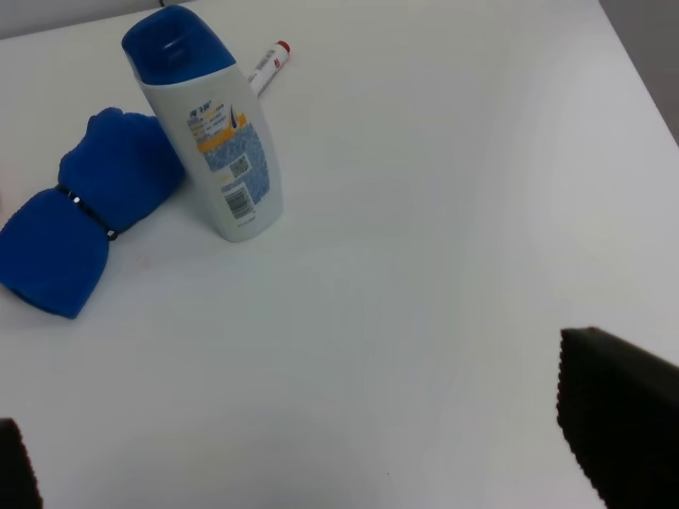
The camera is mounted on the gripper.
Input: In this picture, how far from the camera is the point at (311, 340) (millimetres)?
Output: 361 mm.
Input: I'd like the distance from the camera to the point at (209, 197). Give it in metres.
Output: 0.378 m.
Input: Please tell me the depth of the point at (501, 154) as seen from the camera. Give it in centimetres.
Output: 43.2 cm.
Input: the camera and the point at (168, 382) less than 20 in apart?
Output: Yes.
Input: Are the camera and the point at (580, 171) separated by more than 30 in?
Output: No.
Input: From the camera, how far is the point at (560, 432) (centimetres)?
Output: 31.2 cm.
